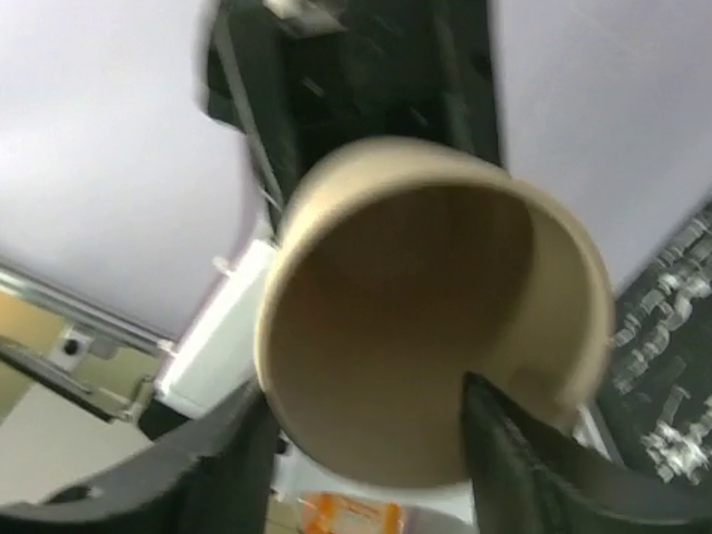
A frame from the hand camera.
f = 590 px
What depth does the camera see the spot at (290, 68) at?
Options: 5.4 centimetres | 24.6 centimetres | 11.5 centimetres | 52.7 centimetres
24.6 centimetres
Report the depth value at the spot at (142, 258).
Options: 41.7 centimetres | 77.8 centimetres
77.8 centimetres
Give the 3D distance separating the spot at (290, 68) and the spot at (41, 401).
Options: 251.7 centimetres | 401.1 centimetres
251.7 centimetres
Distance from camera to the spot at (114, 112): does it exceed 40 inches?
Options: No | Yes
No
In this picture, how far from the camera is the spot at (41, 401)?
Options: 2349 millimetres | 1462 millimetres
2349 millimetres
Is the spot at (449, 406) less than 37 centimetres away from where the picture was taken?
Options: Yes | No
Yes
